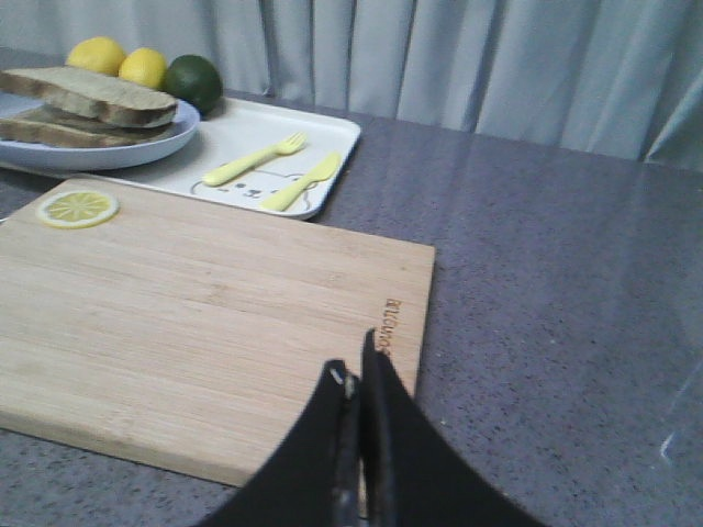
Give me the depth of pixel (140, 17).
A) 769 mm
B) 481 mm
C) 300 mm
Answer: A) 769 mm
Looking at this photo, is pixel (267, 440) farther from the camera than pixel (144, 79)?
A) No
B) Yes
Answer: A) No
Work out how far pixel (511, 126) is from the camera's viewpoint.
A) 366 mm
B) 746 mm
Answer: B) 746 mm
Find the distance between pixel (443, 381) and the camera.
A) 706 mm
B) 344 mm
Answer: B) 344 mm
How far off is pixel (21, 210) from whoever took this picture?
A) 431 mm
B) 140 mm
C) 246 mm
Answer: A) 431 mm
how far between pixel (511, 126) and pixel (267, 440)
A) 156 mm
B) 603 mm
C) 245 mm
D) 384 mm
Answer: B) 603 mm
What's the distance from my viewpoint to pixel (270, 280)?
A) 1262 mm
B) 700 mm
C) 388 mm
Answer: C) 388 mm
